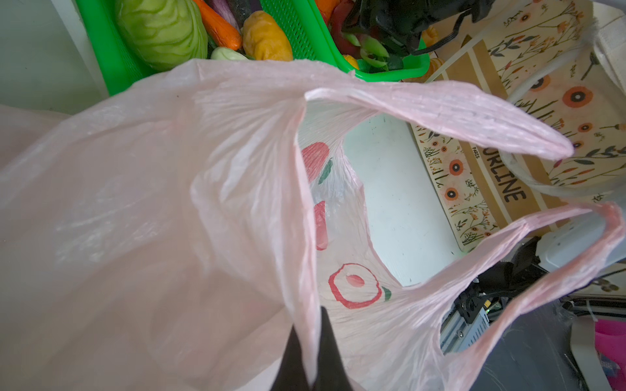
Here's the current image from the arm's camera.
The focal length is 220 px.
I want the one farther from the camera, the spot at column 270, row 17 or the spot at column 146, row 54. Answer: spot at column 270, row 17
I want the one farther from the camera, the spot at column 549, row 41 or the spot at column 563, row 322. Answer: spot at column 563, row 322
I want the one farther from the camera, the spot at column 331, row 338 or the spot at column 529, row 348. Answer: spot at column 529, row 348
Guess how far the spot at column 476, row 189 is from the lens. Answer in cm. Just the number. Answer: 44.6
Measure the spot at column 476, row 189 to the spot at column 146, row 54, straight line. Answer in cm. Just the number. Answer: 57.3
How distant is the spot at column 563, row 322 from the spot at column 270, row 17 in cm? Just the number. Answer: 95.3
